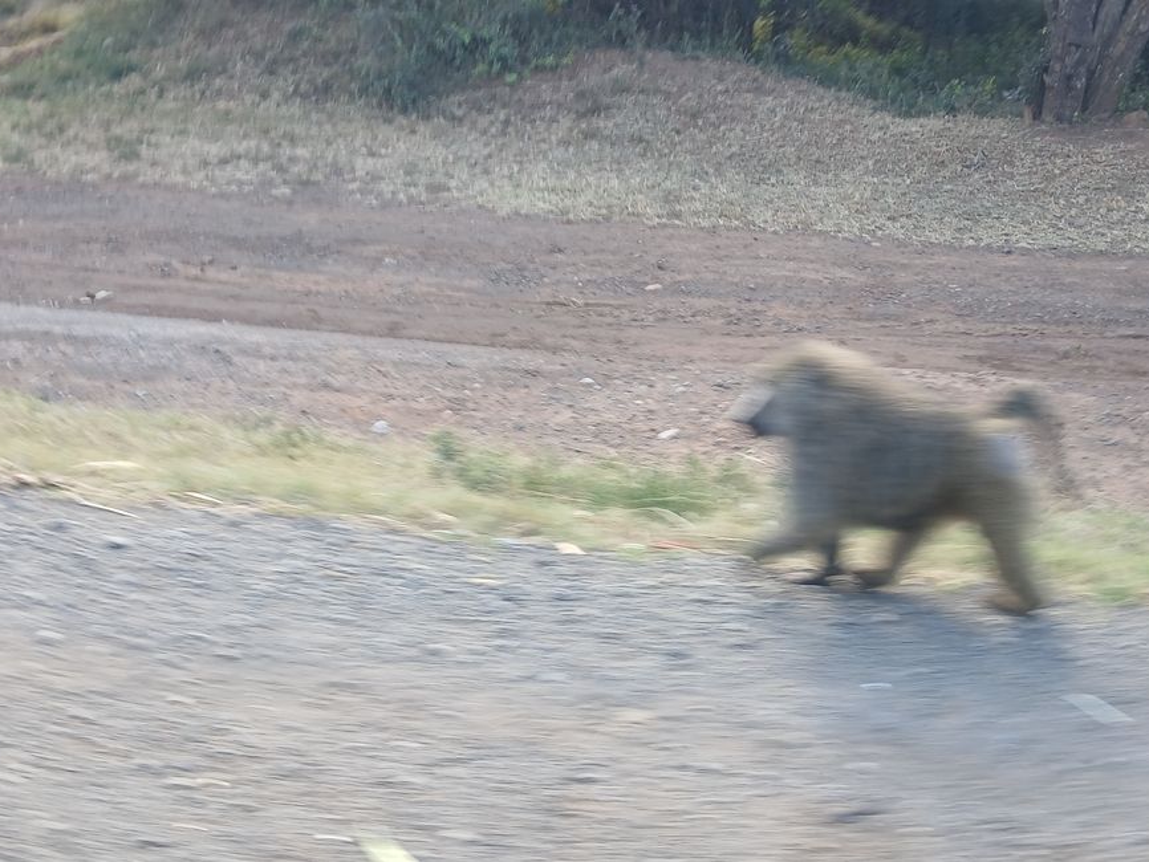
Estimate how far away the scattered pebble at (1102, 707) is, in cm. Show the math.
Edges: (1067, 694), (1126, 723)
Real size ≈ 18.9 cm
Size in the image = √((1126 - 1067)² + (723 - 694)²) = 66 px
Focal length ≈ 1680 px
Depth = focal length × real size / size in the image = 1680 × 18.9 / 66 = 481.1 cm
